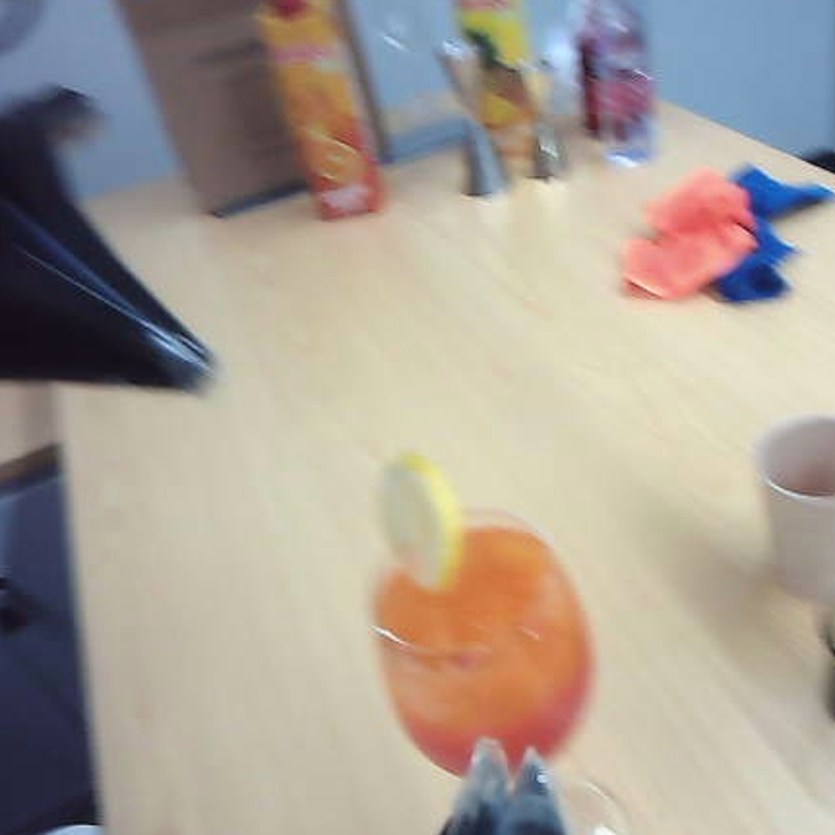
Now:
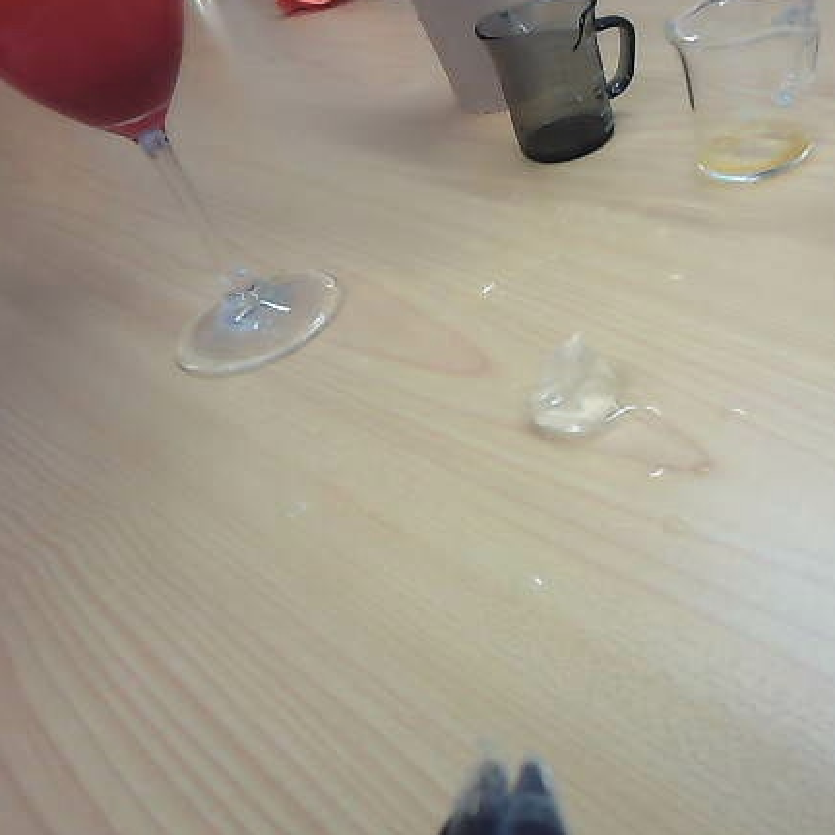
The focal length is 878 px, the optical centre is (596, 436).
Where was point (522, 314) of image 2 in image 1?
out of view
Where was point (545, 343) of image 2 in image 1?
out of view
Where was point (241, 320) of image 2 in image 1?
out of view
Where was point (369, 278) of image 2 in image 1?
[659, 833]
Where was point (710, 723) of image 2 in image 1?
out of view
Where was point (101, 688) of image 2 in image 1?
out of view
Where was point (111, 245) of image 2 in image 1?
hidden
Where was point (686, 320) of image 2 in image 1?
out of view
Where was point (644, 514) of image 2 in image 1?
out of view
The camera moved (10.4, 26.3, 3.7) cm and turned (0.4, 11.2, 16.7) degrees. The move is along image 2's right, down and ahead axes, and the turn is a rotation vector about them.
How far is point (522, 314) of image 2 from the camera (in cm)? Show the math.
Match in image 1: out of view, so can't triangulate
Estimated depth ≈ 34.6 cm
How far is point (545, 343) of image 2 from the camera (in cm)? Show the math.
Match in image 1: out of view, so can't triangulate
Estimated depth ≈ 32.8 cm
